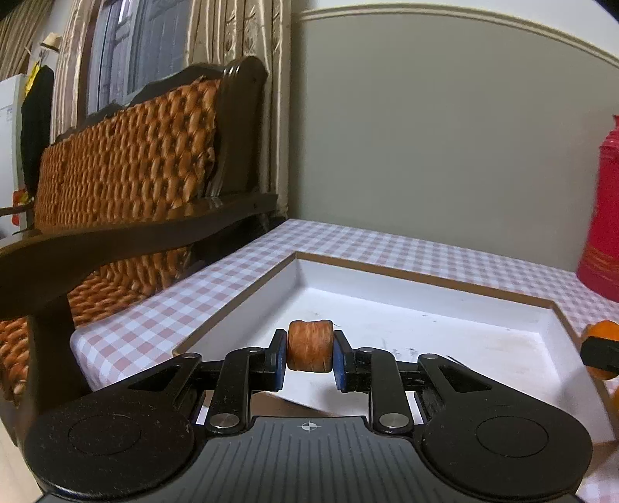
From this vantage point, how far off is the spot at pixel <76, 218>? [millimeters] 781 mm
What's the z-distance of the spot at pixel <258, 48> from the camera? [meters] 0.541 m
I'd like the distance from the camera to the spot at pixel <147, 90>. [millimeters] 656 mm
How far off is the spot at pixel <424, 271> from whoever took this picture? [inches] 16.6 in
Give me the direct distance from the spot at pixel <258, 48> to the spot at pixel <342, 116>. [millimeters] 274 mm
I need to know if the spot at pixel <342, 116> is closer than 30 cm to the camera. no
